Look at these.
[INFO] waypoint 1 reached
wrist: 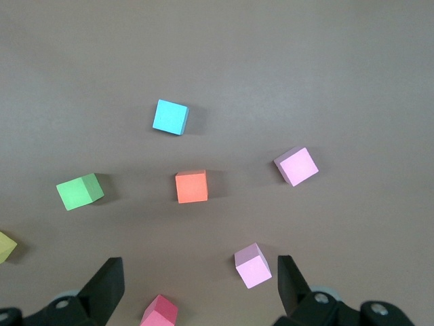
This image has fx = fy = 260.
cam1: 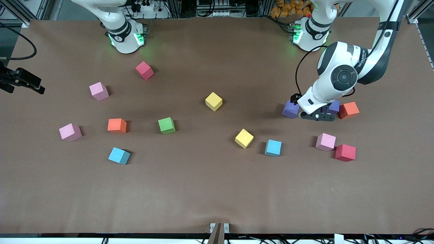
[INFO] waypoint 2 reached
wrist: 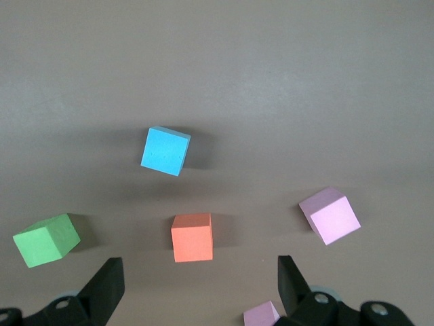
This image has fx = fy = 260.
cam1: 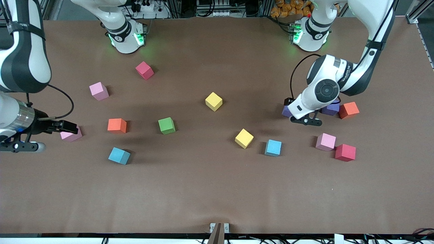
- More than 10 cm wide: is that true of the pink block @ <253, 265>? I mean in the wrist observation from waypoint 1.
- No
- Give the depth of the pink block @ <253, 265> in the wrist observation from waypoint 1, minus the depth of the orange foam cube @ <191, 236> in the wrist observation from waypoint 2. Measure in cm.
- 15.2 cm
